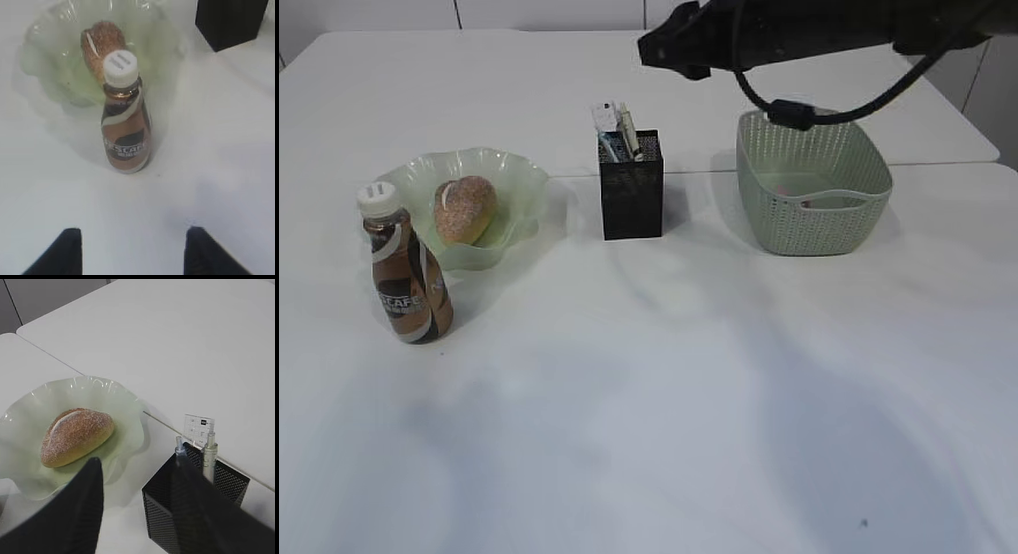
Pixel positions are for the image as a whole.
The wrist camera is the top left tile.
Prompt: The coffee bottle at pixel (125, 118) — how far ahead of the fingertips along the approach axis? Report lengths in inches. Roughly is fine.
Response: 9 in

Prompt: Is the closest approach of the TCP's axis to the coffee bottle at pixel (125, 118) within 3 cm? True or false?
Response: True

